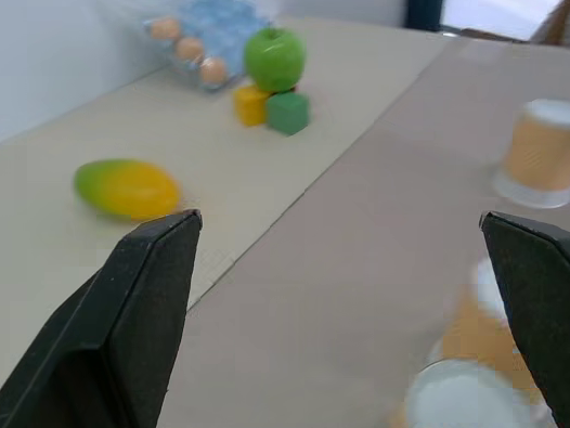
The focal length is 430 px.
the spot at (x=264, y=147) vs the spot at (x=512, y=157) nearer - The spot at (x=512, y=157).
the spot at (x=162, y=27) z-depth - 640 millimetres.
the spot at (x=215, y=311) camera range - 332 millimetres.
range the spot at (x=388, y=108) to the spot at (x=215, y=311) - 382 millimetres.
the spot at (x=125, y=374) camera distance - 64 millimetres.
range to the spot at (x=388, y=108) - 577 millimetres.
